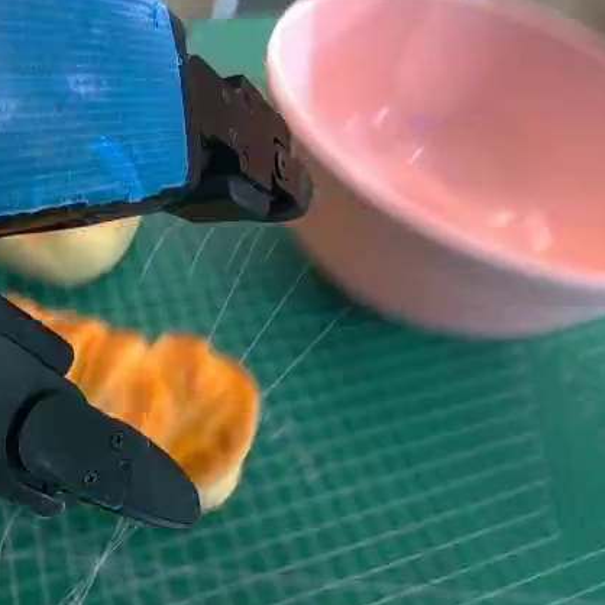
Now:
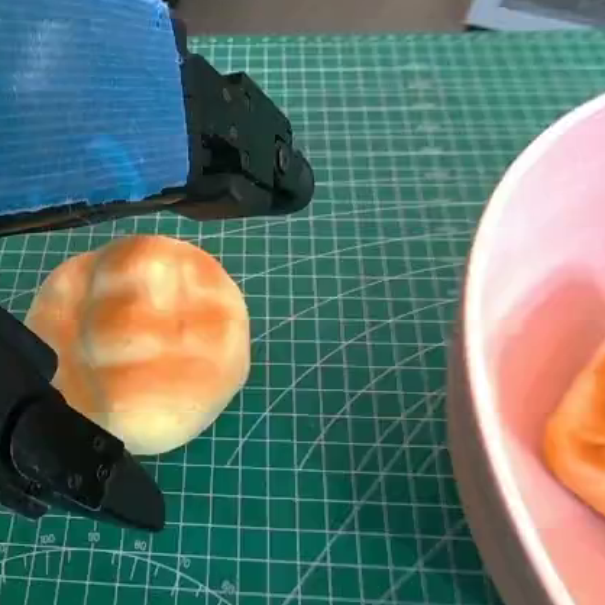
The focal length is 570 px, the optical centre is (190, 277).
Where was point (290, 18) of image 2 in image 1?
hidden
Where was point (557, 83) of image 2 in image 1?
hidden
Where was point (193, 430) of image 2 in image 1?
[117, 247]
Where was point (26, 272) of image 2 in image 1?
out of view
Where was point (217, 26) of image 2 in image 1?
out of view
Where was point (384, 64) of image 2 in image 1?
hidden
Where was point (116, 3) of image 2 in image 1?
on the gripper
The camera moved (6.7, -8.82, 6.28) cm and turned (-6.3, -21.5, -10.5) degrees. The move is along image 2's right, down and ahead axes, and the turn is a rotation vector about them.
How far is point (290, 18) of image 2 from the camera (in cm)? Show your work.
In image 1: hidden, so can't triangulate
Depth ≈ 134.0 cm
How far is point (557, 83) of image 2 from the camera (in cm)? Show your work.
In image 1: hidden, so can't triangulate
Depth ≈ 28.1 cm
